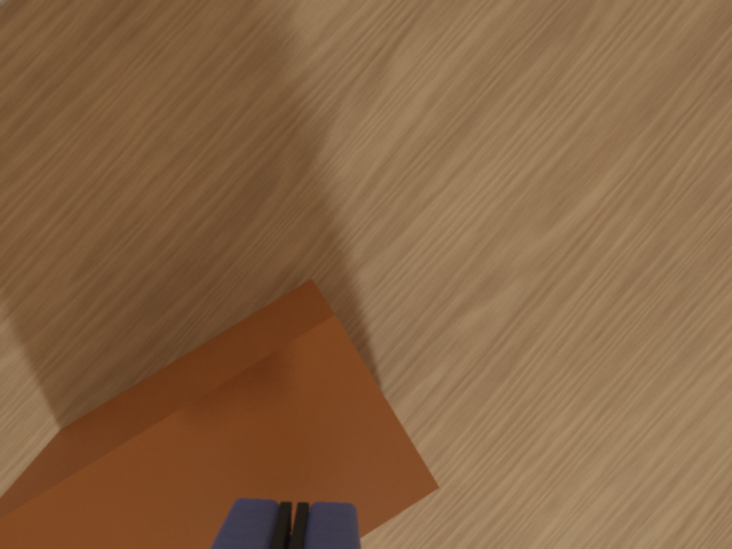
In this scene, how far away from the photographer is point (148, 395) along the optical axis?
0.170 meters

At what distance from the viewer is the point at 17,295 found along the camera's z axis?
0.626 feet

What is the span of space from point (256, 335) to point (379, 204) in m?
0.062

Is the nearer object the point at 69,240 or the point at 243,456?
the point at 243,456

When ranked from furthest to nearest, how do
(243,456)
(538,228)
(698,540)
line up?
1. (698,540)
2. (538,228)
3. (243,456)

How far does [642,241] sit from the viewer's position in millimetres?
219

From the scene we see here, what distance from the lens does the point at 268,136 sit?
197mm

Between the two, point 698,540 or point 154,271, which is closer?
point 154,271

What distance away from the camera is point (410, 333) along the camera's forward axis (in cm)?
21.0

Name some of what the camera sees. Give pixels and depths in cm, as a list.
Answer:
- block (223, 442): 13.8 cm

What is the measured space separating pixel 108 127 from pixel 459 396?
134 mm

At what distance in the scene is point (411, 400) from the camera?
213mm

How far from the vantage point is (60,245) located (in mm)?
191

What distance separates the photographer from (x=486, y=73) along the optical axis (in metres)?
0.205

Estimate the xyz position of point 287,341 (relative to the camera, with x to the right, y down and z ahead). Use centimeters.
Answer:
(-1.6, 1.4, 14.0)

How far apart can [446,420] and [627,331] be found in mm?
68

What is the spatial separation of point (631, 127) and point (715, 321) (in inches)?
2.86

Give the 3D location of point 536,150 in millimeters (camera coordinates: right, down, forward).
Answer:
(54, -39, 210)
